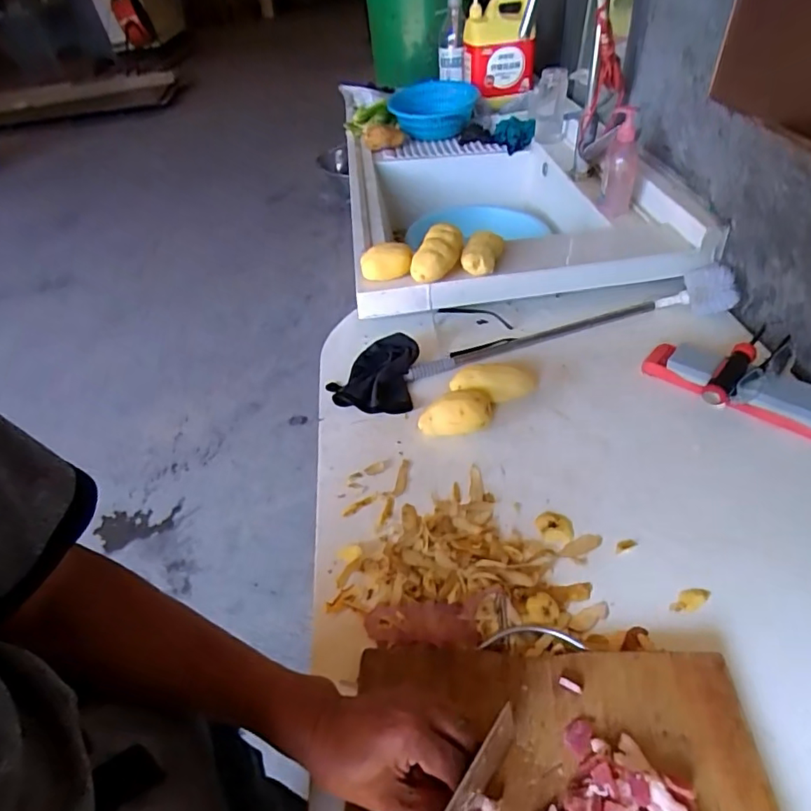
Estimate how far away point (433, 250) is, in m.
0.841
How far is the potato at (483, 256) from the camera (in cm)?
88.0
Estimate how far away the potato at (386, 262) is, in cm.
87.4
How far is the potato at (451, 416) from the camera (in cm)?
72.8
